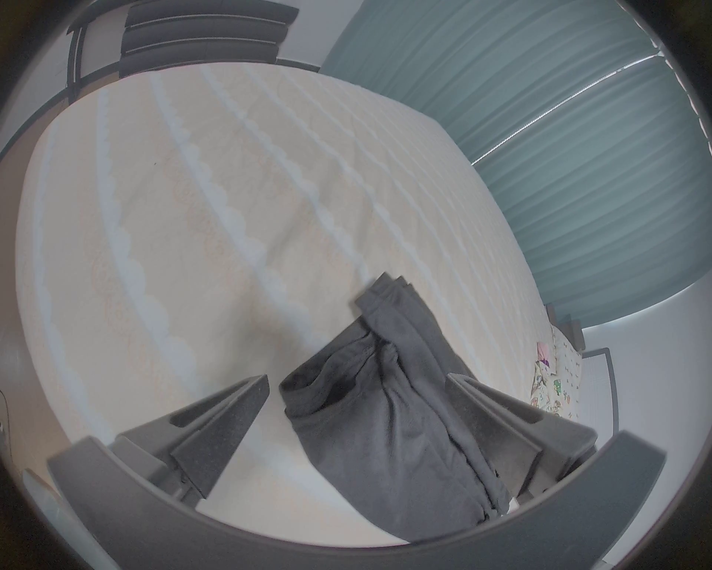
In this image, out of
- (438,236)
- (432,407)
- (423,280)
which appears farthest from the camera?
(438,236)

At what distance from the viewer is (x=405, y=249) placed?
0.741 feet

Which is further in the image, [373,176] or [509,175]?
[509,175]

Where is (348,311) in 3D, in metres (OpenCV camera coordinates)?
(-0.005, 0.021, 0.157)

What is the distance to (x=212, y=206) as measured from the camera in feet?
0.386

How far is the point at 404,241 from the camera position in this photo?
0.230 m

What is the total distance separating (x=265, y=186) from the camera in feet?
0.482

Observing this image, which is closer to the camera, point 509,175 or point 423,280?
point 423,280

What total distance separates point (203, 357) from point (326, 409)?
0.085 meters

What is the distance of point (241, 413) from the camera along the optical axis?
0.212 ft

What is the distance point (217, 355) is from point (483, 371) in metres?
0.339

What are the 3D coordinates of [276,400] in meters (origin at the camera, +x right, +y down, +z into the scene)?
(-0.050, 0.074, 0.107)

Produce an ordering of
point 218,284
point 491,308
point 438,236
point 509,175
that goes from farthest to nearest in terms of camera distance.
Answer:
1. point 509,175
2. point 491,308
3. point 438,236
4. point 218,284

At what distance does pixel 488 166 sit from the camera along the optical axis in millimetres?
1032

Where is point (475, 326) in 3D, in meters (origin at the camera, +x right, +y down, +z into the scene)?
(0.194, 0.065, 0.273)

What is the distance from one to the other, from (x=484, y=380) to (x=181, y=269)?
388 mm

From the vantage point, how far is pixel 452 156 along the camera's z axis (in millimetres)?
624

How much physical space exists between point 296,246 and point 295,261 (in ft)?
0.041

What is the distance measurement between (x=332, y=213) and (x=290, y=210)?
0.042 meters

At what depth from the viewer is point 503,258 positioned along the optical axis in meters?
0.511

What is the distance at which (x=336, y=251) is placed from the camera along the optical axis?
16.9cm

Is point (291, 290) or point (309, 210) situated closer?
point (291, 290)

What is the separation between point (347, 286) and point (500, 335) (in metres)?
0.360
